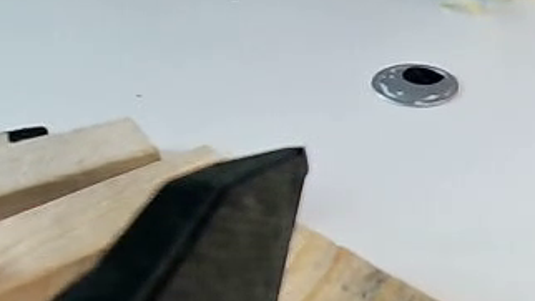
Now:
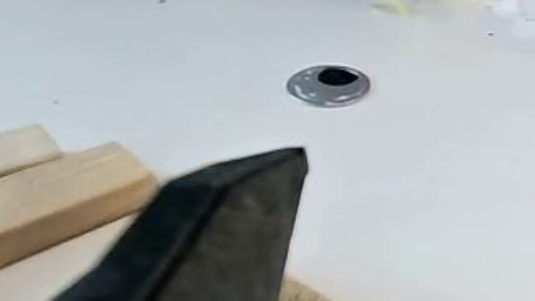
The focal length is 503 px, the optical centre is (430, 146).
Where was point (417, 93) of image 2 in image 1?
[509, 95]
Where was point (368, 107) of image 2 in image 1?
[458, 107]
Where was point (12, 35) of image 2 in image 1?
[87, 30]
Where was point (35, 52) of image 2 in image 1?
[112, 46]
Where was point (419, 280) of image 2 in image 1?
out of view
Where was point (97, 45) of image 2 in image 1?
[173, 41]
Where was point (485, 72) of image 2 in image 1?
out of view
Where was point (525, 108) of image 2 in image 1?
out of view
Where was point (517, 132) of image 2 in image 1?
out of view
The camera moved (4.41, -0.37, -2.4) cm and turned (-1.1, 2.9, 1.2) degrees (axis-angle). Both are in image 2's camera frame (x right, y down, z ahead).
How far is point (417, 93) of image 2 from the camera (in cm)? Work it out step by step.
Match in image 1: (509, 95)
Lens distortion: small
With the camera's turn undone = (509, 95) rotated by (1.1, -2.9, -1.2) degrees = (482, 84)
Disparity in x = 482 - 417 = 65 px
Pixels from centre = 482 - 430 = 52 px
Depth = (focal length × move right - pixels from centre × move ahead) / disparity = (503 × 4.41 - 52 × (-2.4)) / 65 = (2218.23 - (-124.8)) / 65 = 2343.03 / 65 = 36.0 cm
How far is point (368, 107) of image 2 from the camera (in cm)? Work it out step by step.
Match in image 1: (458, 107)
Lens distortion: small
With the camera's turn undone = (458, 107) rotated by (1.1, -2.9, -1.2) degrees = (432, 97)
Disparity in x = 432 - 368 = 64 px
Pixels from centre = 432 - 430 = 2 px
Depth = (focal length × move right - pixels from centre × move ahead) / disparity = (503 × 4.41 - 2 × (-2.4)) / 64 = (2218.23 - (-4.8)) / 64 = 2223.03 / 64 = 34.7 cm
